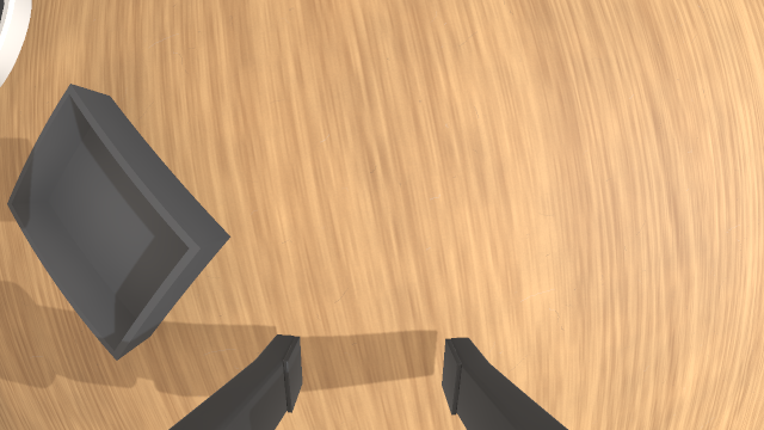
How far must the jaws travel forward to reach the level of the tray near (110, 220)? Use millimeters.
8 mm
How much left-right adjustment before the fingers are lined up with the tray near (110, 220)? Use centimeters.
13.1 cm to the left
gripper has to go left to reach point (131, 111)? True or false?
true
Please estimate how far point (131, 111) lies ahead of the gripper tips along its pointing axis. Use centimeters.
1.0 cm
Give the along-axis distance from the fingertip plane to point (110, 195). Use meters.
0.008 m
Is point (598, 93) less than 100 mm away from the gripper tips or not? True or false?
false
